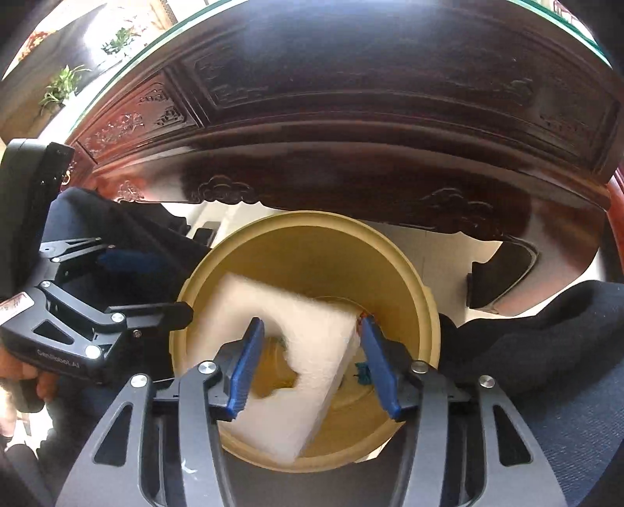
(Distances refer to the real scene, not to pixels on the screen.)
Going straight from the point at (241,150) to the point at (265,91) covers 8 centimeters.
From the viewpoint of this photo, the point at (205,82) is 17 centimeters away.
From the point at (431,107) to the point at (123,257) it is 28 centimeters.
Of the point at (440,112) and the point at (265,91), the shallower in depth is the point at (440,112).
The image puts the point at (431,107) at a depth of 14 centimeters.
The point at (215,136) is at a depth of 23 centimeters.
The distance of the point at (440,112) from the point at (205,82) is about 22 centimeters.
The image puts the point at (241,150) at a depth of 24 centimeters.
